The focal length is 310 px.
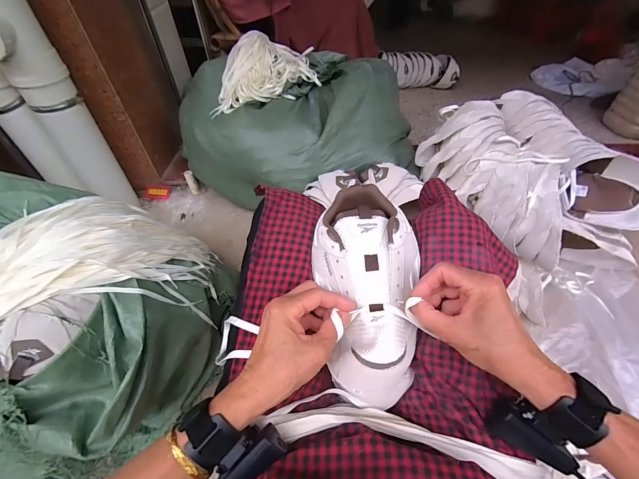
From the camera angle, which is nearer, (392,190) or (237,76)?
(392,190)

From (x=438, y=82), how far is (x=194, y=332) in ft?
4.728

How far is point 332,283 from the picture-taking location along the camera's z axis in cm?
36.4

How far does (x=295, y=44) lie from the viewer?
3.714 feet

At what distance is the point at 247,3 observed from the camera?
3.530ft

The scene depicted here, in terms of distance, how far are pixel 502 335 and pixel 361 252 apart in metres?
0.157

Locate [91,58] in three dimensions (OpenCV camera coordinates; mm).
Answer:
(-570, -451, 766)

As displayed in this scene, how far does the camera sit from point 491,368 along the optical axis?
275 millimetres

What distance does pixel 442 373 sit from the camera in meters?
0.329

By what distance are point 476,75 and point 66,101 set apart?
72.62 inches

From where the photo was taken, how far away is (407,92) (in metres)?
1.417

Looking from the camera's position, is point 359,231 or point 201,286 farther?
point 201,286

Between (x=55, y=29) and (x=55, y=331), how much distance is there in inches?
28.45

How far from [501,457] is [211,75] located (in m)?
1.013

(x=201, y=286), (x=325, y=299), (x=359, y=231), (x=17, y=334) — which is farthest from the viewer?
(x=201, y=286)

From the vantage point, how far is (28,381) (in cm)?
41.5

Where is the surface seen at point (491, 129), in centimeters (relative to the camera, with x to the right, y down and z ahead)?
(40.4, -25.9, 72.0)

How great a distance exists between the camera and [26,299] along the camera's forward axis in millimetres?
441

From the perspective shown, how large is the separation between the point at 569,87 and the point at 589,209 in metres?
0.985

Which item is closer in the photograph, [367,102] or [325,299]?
[325,299]

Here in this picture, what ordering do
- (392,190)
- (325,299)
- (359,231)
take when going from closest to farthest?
(325,299) < (359,231) < (392,190)

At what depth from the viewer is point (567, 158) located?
0.689 metres

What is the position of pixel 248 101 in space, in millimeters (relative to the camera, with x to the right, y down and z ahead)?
(-185, -359, 797)
